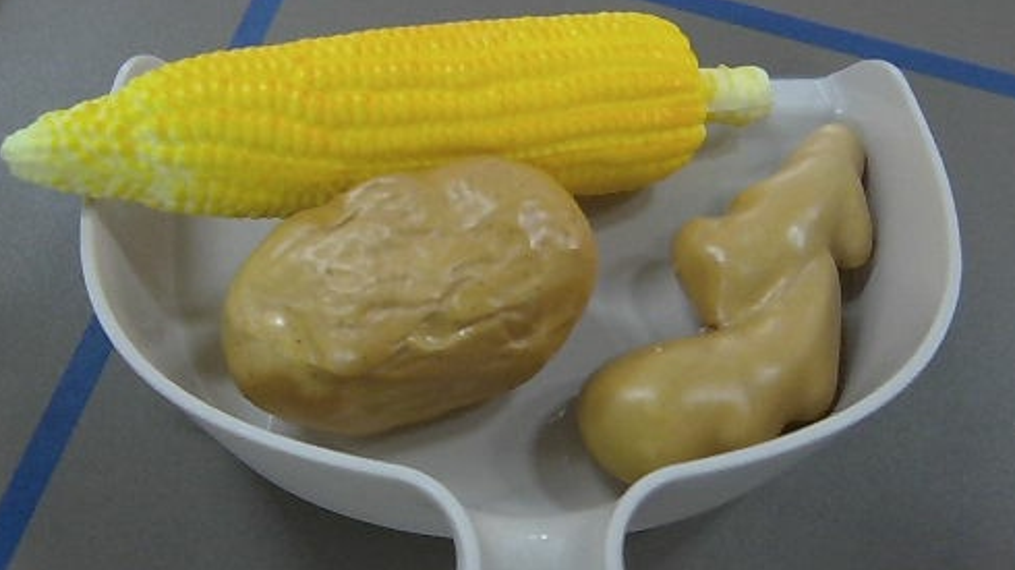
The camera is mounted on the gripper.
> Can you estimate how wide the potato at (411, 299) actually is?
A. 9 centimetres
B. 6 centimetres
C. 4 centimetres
B
